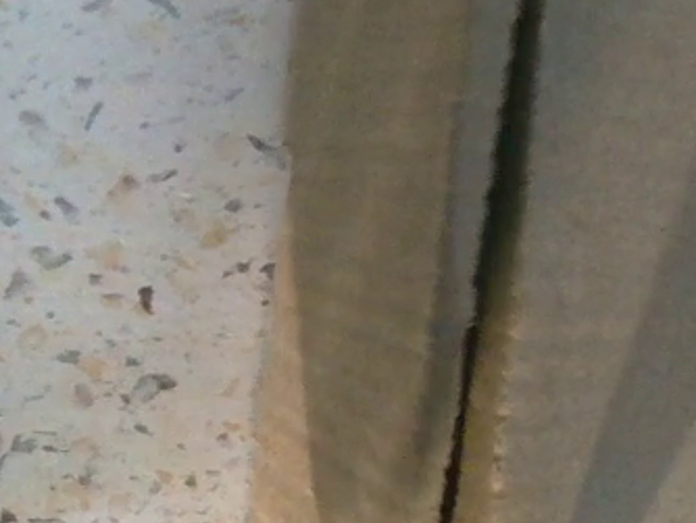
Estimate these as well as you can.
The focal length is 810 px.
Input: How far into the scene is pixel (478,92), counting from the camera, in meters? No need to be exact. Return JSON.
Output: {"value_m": 0.08}
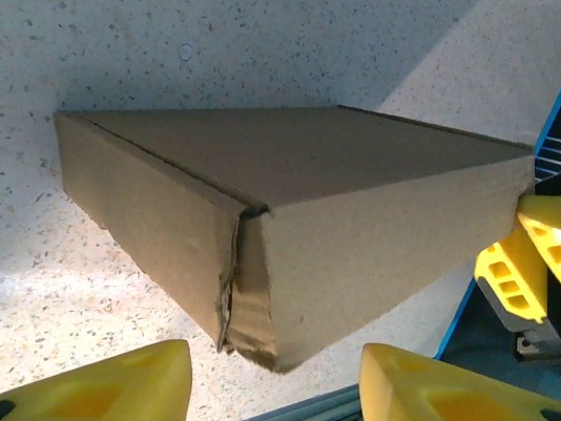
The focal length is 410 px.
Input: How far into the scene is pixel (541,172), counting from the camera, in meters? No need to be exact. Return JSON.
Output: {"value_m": 0.72}
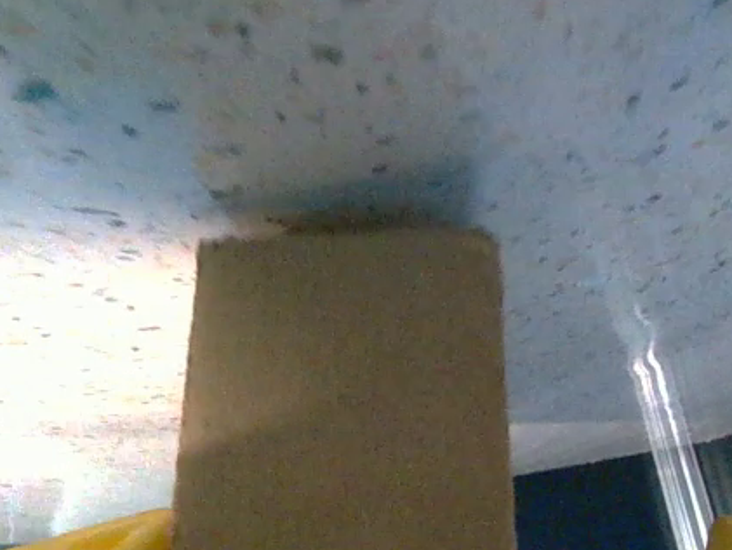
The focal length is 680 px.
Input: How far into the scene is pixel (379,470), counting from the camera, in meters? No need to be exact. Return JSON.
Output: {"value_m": 0.08}
